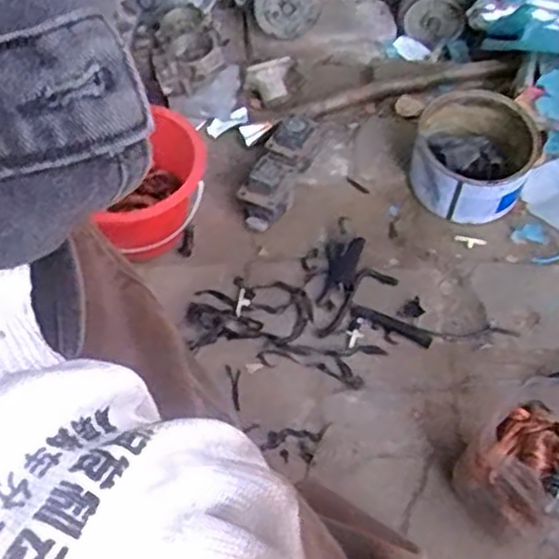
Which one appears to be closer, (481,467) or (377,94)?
(481,467)

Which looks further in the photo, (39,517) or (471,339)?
(471,339)

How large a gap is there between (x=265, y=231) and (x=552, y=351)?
38.5 centimetres

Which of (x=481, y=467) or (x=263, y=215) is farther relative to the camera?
(x=263, y=215)

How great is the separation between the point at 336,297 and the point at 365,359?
3.42 inches

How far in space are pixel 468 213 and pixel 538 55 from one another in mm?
273

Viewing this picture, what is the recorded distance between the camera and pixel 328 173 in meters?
0.986

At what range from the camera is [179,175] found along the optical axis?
902mm

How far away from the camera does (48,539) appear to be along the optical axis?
161mm

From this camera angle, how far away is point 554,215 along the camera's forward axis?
958mm

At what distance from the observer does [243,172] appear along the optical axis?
97.7 cm

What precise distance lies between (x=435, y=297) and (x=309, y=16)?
45.1 centimetres

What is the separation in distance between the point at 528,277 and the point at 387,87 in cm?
35.2

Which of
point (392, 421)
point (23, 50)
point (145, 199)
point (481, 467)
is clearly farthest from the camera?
point (145, 199)

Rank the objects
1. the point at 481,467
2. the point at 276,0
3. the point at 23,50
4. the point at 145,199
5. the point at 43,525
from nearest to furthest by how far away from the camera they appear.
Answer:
1. the point at 43,525
2. the point at 23,50
3. the point at 481,467
4. the point at 145,199
5. the point at 276,0

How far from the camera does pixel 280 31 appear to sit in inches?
41.89

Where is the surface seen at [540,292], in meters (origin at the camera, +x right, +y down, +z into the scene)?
(0.329, 0.017, 0.895)

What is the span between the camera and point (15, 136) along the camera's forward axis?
0.203m

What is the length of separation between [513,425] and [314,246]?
35.8 centimetres

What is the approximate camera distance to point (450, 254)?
93.0cm

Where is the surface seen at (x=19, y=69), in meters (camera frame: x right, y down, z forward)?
(-0.074, -0.060, 0.206)

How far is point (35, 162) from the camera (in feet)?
0.676

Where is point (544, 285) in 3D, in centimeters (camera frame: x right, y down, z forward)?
(33.9, 0.7, 90.7)
